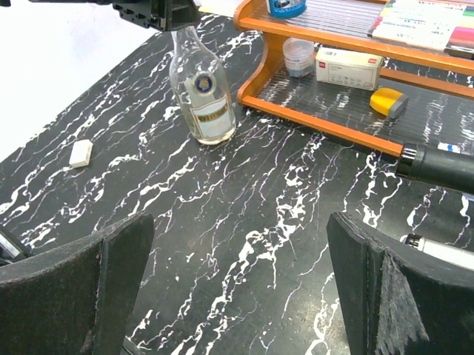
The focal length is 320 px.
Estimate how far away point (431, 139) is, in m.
0.517
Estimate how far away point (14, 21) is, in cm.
63.2
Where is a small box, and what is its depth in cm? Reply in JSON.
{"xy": [347, 68], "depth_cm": 56.2}
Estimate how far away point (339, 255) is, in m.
0.131
